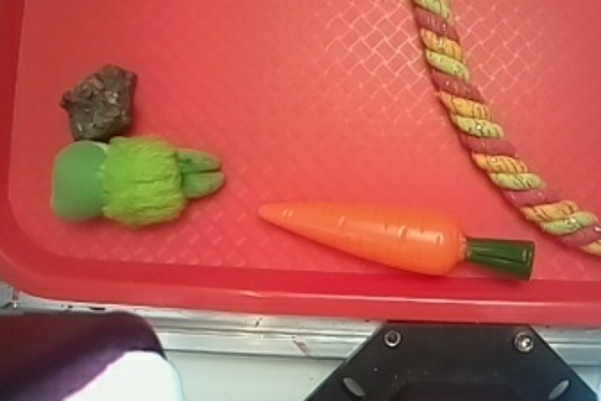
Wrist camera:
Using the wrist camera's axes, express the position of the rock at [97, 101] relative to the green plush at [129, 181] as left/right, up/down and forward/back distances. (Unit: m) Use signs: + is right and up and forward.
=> [-0.020, 0.037, 0.012]
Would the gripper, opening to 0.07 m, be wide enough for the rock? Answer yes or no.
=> Yes
